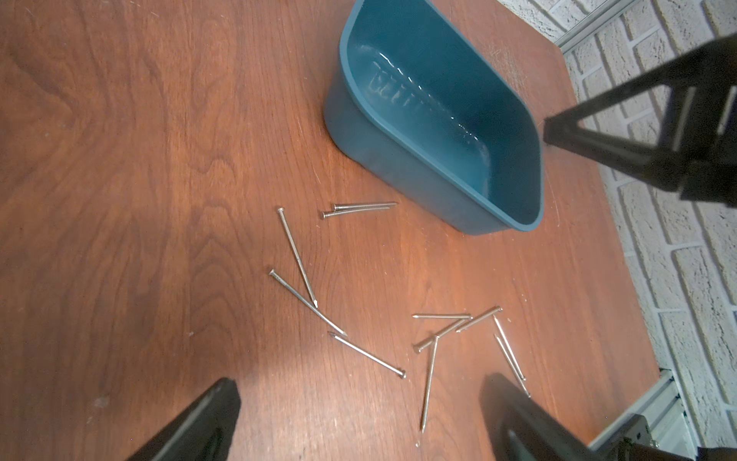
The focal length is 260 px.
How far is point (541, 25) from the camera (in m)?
0.625
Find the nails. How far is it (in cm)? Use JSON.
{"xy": [441, 334], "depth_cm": 24.5}
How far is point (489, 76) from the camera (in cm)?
28.7
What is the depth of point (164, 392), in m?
0.143
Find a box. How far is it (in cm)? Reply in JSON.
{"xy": [359, 131], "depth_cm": 20.0}
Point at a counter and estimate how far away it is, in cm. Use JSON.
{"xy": [119, 160], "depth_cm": 15.6}
